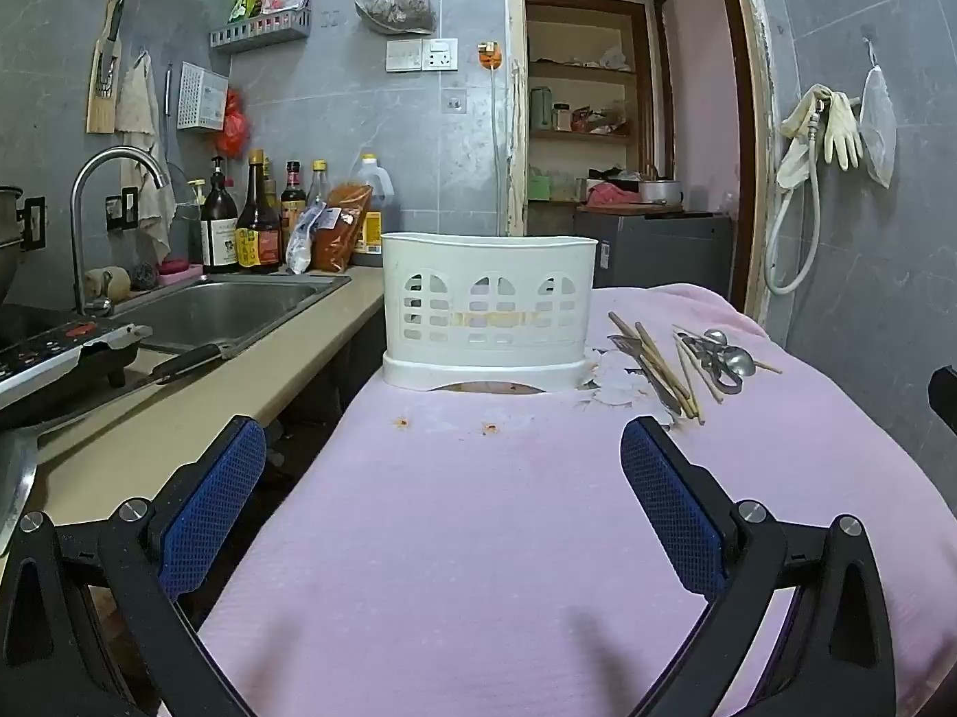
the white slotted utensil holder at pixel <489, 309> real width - 0.120 meters
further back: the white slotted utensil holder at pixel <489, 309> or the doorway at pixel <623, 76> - The doorway
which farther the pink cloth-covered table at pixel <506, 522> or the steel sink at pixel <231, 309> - The steel sink
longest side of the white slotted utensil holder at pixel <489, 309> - 0.177 meters
